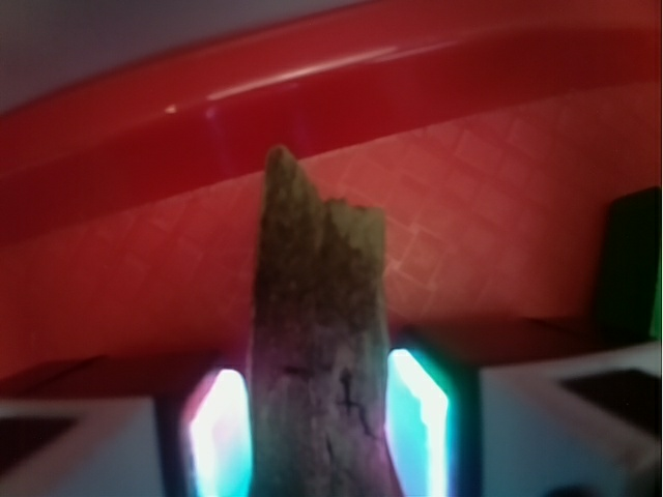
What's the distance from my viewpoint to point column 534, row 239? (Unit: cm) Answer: Roughly 7.1 centimetres.
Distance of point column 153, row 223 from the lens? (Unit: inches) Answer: 2.8 inches, roughly.
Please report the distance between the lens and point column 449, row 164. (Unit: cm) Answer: 7.2 centimetres from the camera.
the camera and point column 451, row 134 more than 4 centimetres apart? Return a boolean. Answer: true
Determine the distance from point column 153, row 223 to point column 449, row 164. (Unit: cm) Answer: About 6.4 centimetres.
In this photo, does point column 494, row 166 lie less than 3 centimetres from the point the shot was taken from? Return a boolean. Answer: false
